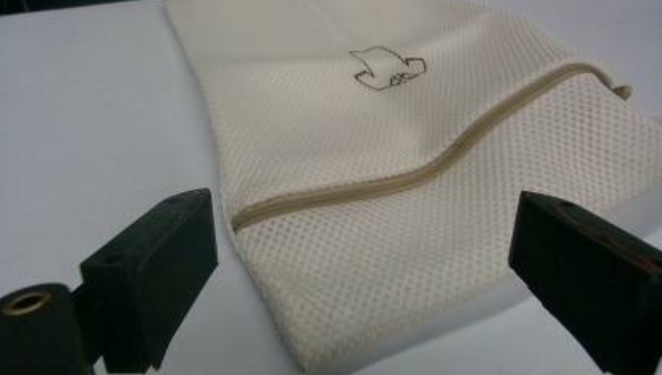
### Now find how far the surface at x=342, y=181 is from the surface at x=507, y=277. (in centimeters) Roughly is fine.
10 centimetres

### Distance of the surface at x=342, y=181 from the lens (centimeters)? Roughly is fine.
20 centimetres

### The surface at x=504, y=305 is how far from the surface at x=54, y=92 (centimeters)? Roughly is fine.
31 centimetres

